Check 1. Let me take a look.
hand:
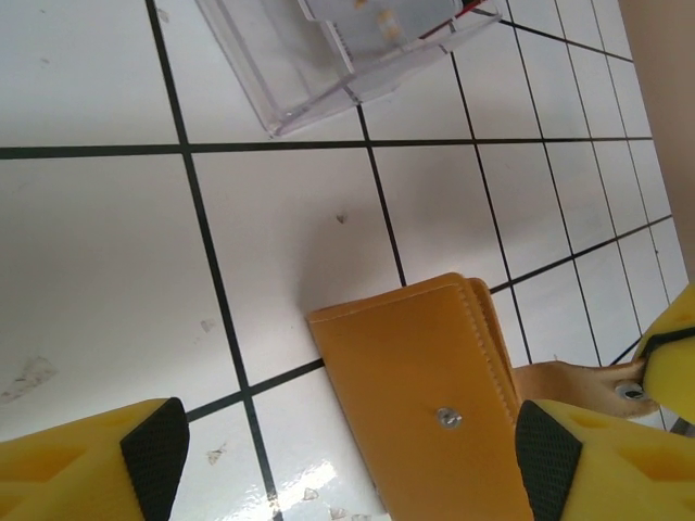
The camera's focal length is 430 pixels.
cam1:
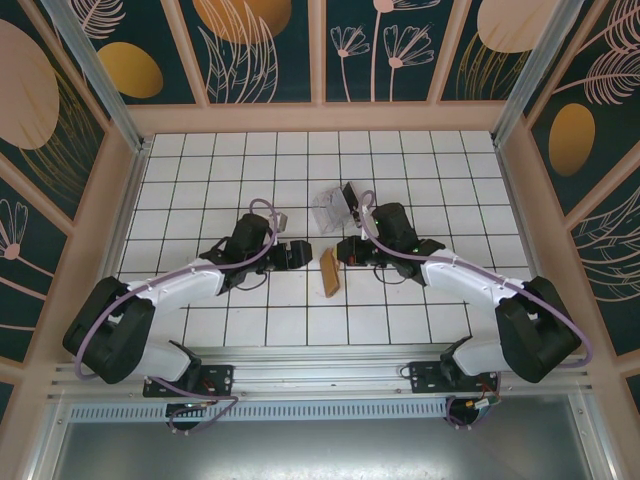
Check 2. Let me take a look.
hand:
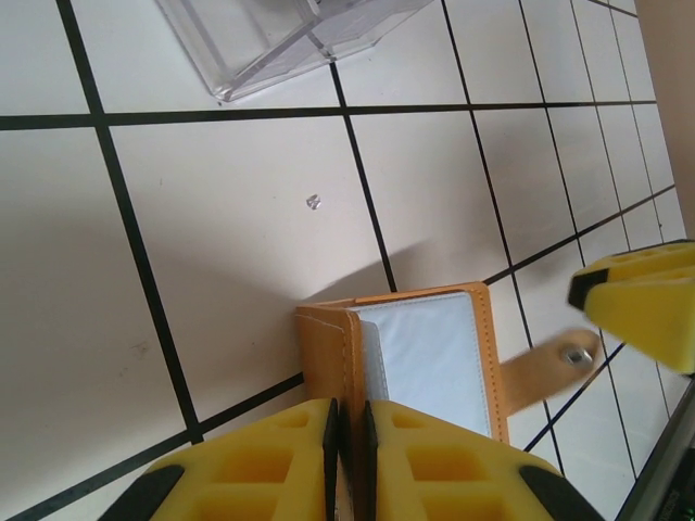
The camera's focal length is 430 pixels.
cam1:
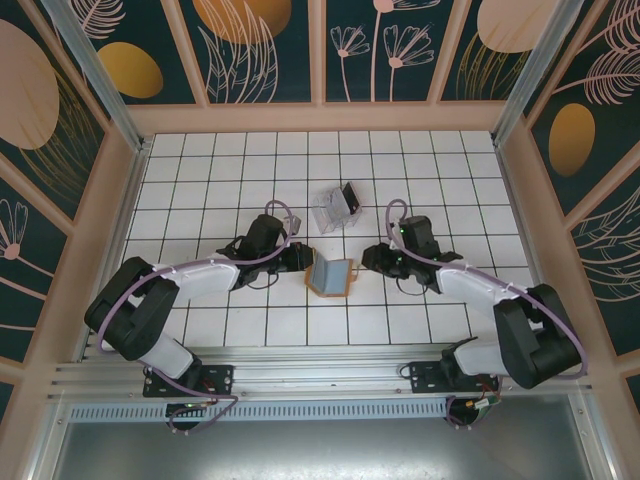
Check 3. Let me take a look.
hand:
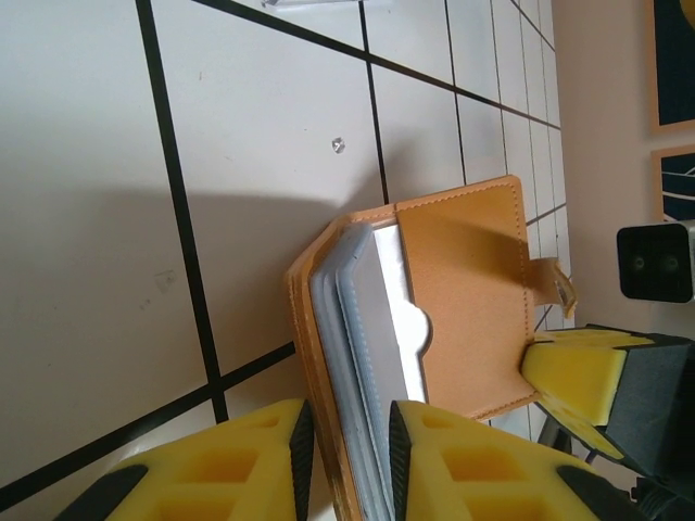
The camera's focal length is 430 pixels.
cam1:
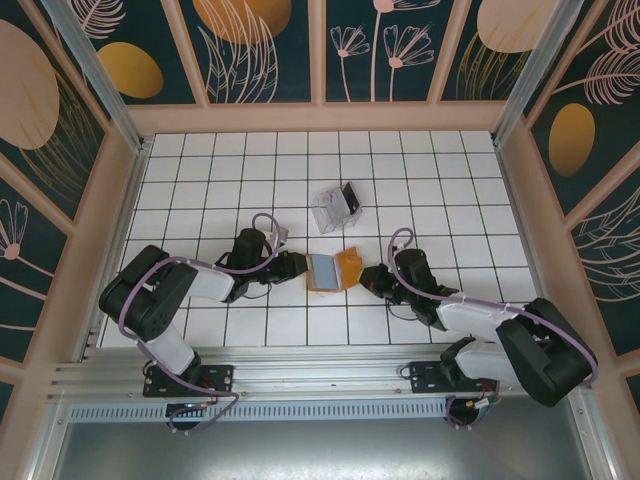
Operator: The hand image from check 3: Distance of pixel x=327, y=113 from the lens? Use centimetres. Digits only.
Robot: 15.3
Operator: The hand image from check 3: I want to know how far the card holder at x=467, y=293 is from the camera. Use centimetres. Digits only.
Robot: 17.7
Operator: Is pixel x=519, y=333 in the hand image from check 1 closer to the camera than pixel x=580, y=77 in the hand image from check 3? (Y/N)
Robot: Y
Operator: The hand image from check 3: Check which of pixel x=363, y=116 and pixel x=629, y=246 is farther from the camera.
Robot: pixel x=629, y=246
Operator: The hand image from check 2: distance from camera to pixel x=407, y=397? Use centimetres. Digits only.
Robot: 16.7
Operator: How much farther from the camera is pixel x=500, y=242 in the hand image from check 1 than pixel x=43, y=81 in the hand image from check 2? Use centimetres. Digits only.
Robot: 17.3
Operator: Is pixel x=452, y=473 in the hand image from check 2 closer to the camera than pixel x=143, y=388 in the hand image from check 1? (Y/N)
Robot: Y
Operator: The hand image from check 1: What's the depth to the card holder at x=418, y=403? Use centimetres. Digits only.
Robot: 16.7
